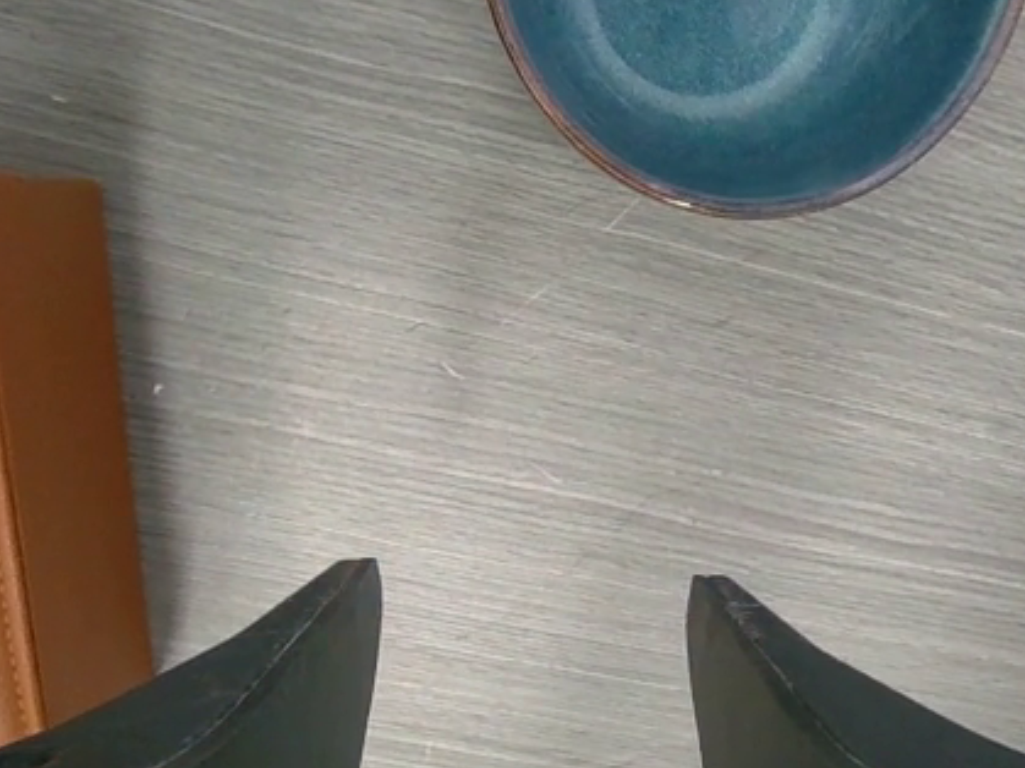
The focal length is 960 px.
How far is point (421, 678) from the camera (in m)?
0.35
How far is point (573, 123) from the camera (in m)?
0.24
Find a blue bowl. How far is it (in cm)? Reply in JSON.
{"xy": [752, 13], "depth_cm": 28.8}
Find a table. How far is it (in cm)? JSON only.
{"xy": [492, 328], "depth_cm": 31.6}
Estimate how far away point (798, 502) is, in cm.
34.3
